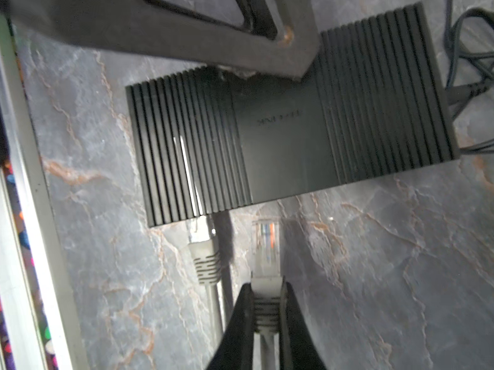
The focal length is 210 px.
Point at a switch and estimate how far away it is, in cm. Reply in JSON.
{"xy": [285, 134], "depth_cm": 9.5}
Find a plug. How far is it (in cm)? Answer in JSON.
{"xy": [264, 245], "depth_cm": 9.7}
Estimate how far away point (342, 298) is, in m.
0.115
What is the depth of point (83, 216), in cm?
13.2
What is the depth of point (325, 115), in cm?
9.4
